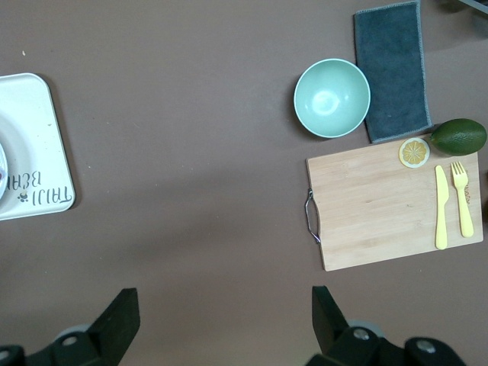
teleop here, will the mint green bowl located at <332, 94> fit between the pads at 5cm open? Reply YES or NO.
NO

